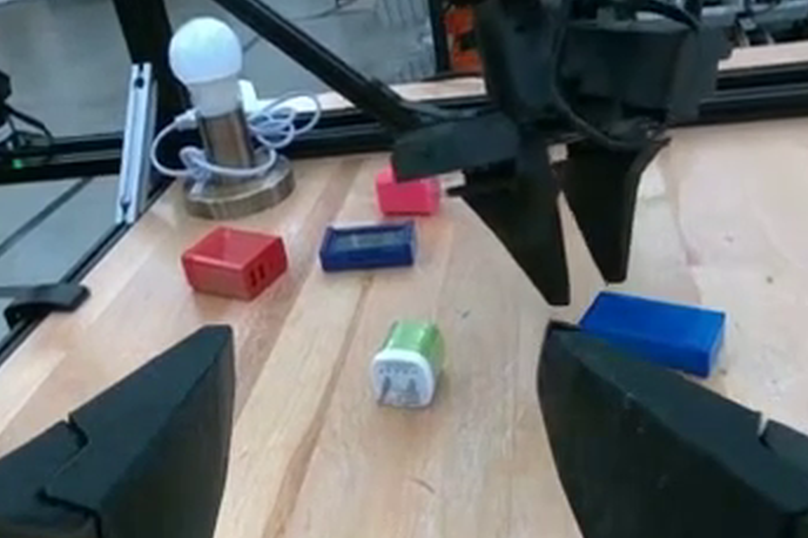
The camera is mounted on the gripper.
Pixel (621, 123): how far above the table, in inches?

About 4.5 in

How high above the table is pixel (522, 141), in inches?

About 4.7 in

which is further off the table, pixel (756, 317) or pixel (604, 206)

Pixel (604, 206)

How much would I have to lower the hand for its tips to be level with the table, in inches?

About 7.6 in

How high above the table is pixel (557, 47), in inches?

About 6.0 in

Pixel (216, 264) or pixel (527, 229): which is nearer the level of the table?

Pixel (216, 264)

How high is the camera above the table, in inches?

About 10.2 in

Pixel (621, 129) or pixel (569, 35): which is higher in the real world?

Pixel (569, 35)

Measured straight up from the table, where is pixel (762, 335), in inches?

About 0.0 in

